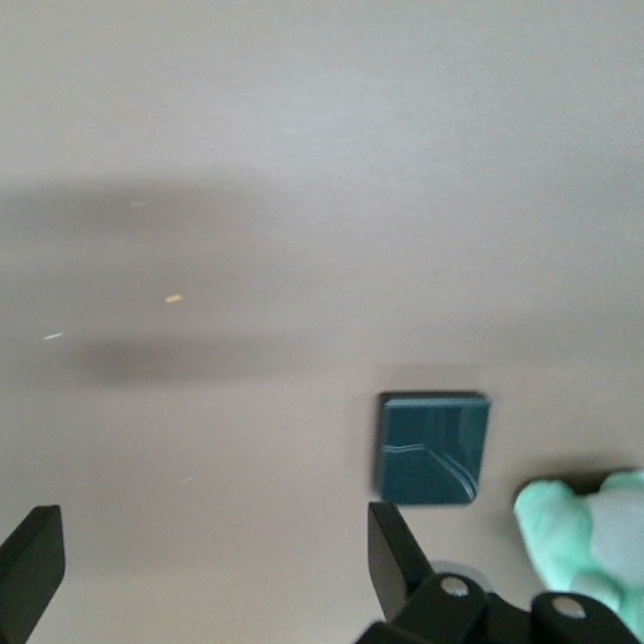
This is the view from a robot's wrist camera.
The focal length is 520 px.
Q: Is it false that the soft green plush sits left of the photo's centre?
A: yes
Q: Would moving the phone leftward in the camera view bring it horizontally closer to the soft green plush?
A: no
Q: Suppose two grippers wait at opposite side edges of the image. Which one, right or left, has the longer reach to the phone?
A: left
